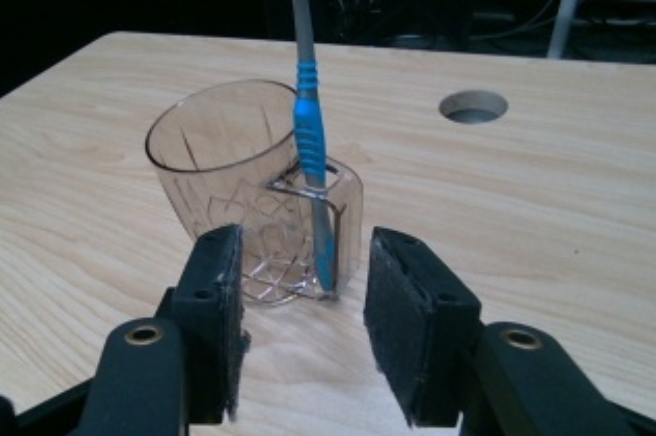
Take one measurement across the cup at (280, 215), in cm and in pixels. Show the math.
True size ≈ 12.8 cm
Endpoints: (192, 96), (338, 293)
Apparent size = √((338 - 192)² + (293 - 96)²) = 245 px
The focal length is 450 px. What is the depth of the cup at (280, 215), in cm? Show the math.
Distance = focal length · true size / apparent size = 450 · 12.8 / 245 = 23.5 cm
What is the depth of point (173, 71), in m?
0.524
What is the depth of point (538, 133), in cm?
31.4
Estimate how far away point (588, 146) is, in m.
0.295
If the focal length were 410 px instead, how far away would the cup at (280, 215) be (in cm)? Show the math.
Distance = focal length · true size / apparent size = 410 · 12.8 / 245 = 21.4 cm
